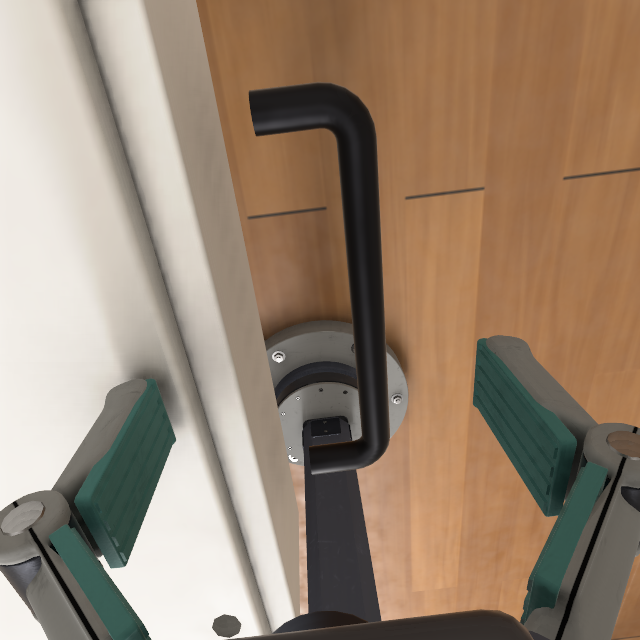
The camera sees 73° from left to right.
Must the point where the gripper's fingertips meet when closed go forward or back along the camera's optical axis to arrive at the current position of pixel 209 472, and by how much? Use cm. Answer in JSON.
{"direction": "forward", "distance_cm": 2.1}

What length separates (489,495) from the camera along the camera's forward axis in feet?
3.721

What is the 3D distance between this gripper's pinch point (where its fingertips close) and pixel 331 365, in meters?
0.710

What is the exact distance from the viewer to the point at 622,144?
2.410 ft

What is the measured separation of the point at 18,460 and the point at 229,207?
0.117 meters

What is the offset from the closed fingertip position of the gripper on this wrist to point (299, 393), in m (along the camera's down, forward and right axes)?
(0.116, 0.672, -0.038)

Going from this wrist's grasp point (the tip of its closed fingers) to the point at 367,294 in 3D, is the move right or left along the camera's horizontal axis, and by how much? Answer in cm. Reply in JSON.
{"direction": "right", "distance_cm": 1.9}

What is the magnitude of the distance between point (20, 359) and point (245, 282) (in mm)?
88

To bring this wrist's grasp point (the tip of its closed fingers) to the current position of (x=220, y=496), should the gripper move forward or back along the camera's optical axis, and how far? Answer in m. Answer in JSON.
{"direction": "forward", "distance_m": 0.029}

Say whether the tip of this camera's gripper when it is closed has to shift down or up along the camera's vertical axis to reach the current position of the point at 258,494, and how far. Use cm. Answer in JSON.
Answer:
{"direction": "down", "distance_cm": 4.9}

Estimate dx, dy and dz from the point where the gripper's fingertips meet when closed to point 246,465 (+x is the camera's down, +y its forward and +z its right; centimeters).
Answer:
(3.5, 3.1, -2.8)

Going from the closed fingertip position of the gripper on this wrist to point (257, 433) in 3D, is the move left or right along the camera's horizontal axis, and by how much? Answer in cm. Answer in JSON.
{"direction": "left", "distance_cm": 2.5}

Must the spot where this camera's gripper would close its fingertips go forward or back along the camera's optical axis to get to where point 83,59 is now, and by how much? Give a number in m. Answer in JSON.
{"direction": "back", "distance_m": 0.037}

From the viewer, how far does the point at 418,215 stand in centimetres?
77.3

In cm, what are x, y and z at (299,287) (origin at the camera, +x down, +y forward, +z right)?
(-6.2, 82.6, -3.9)

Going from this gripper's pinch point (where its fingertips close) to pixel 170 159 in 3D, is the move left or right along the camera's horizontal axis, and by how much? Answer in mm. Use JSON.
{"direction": "left", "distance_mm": 39}

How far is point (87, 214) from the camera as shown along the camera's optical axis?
0.109m

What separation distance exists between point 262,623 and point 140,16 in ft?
0.794

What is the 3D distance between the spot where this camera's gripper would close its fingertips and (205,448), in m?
0.050

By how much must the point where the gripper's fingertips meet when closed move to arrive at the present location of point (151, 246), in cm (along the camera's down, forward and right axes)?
(-4.3, -1.0, -4.9)
